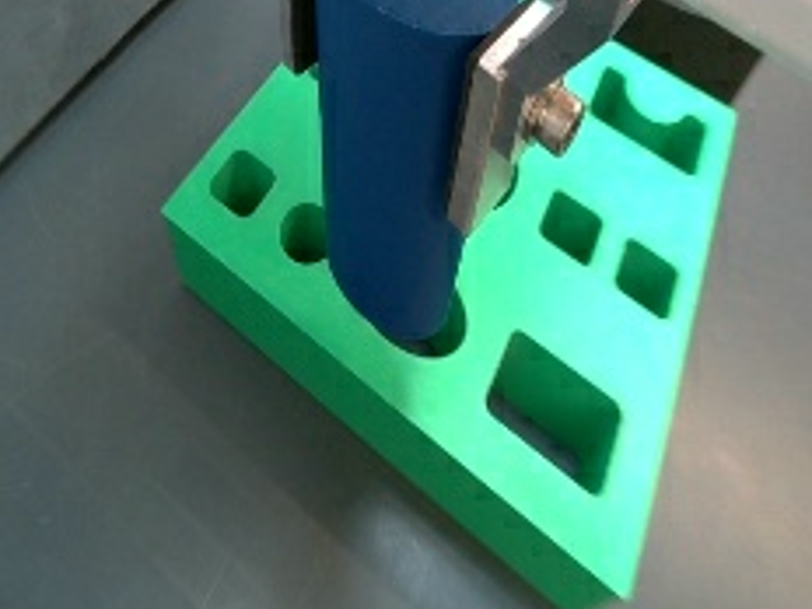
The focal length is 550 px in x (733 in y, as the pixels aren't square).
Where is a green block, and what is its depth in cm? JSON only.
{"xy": [540, 418], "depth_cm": 27.2}
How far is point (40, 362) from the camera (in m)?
0.277
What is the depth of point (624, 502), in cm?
21.6
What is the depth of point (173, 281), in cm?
30.2
